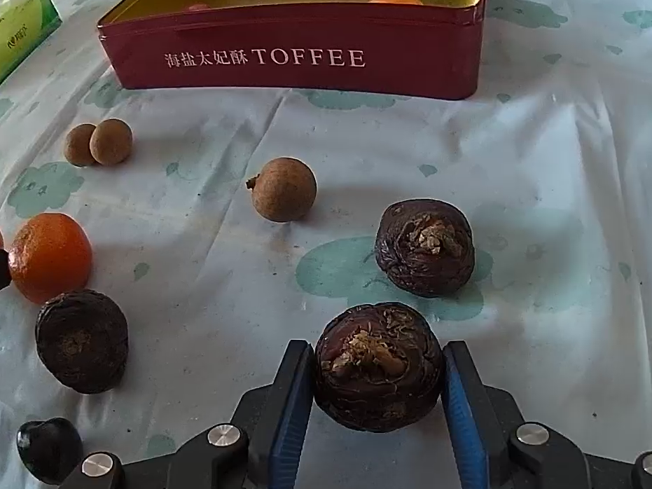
If this photo were mirrored by mistake, on which side of the small dark fruit located at column 80, row 328 would the brown fruit located at column 282, row 189 appear, right or left? left
If the small dark fruit located at column 80, row 328 had been mistakenly moved to exactly where the dark purple wrinkled fruit located at column 379, row 360 is, which way would it need to go back in the image, left or right? left
Suppose the image is a map with north at the top. Is the small dark fruit located at column 80, row 328 north of the brown fruit located at column 282, row 189? no
If you moved straight from the lens to each object at the same pace, which trip, to the brown fruit located at column 282, row 189 or the dark purple wrinkled fruit located at column 379, row 360, would be quicker? the dark purple wrinkled fruit
If someone said the brown fruit located at column 282, row 189 is farther from the camera than the dark purple wrinkled fruit located at column 379, row 360, would they be right or wrong? right
